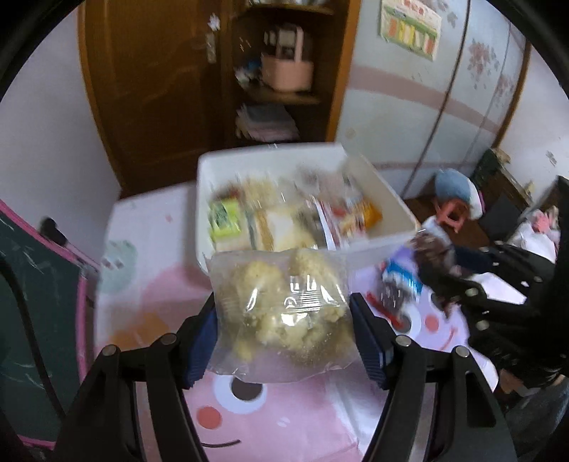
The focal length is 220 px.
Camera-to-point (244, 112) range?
Maybe 1.075 m.
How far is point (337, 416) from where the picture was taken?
Point (337, 416) sits about 0.206 m away.
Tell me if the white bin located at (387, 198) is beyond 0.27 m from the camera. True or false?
True
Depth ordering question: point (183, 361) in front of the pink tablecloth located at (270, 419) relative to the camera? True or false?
True
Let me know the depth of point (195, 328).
I'd estimate 0.078 m.
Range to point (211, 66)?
About 0.907 m from the camera.
